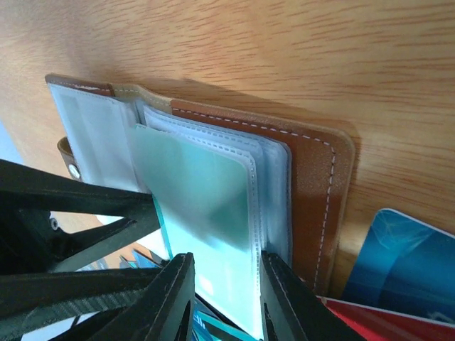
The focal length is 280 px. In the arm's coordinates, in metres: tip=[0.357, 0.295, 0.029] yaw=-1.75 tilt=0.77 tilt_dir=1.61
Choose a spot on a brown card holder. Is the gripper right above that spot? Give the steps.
Brown card holder: at (313, 185)
Where the gripper would land: (241, 255)
Gap right in the image ≈ 0.018 m
Gap up in the image ≈ 0.037 m
Image right, in the arm's axes = (cos(yaw), sin(yaw)) = (cos(-1.75), sin(-1.75)) = (-0.178, -0.984)
Image up, in the arm's axes = (-sin(yaw), cos(yaw)) = (0.984, -0.178)
Move = gap right · image right + gap up · image up = 0.018 · (-0.178, -0.984) + 0.037 · (0.984, -0.178) = (0.033, -0.024) m
Target = tip + move = (0.357, 0.295) + (0.033, -0.024) = (0.390, 0.271) m
Length of the move = √(0.033² + (-0.024)²) = 0.041 m
Lined up (within 0.02 m)? 0.041 ≥ 0.02, so no
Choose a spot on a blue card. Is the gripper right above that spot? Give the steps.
Blue card: at (398, 263)
Where the gripper would land: (241, 255)
Gap right in the image ≈ 0.042 m
Gap up in the image ≈ 0.026 m (measured parallel to the ground, though from here the point appears below the landing spot)
Image right, in the arm's axes = (cos(yaw), sin(yaw)) = (cos(-1.75), sin(-1.75)) = (-0.178, -0.984)
Image up, in the arm's axes = (-sin(yaw), cos(yaw)) = (0.984, -0.178)
Move = gap right · image right + gap up · image up = 0.042 · (-0.178, -0.984) + 0.026 · (0.984, -0.178) = (0.018, -0.046) m
Target = tip + move = (0.357, 0.295) + (0.018, -0.046) = (0.375, 0.249) m
Length of the move = √(0.018² + (-0.046)²) = 0.049 m
Lined up (within 0.02 m)? 0.049 ≥ 0.02, so no
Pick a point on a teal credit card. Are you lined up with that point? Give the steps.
Teal credit card: at (206, 220)
Where the gripper would land: (241, 255)
Gap right in the image ≈ -0.016 m
Gap up in the image ≈ 0.006 m
Image right, in the arm's axes = (cos(yaw), sin(yaw)) = (cos(-1.75), sin(-1.75)) = (-0.178, -0.984)
Image up, in the arm's axes = (-sin(yaw), cos(yaw)) = (0.984, -0.178)
Move = gap right · image right + gap up · image up = -0.016 · (-0.178, -0.984) + 0.006 · (0.984, -0.178) = (0.009, 0.015) m
Target = tip + move = (0.357, 0.295) + (0.009, 0.015) = (0.366, 0.310) m
Length of the move = √(0.009² + 0.015²) = 0.017 m
Lined up (within 0.02 m)? 0.017 < 0.02, so yes
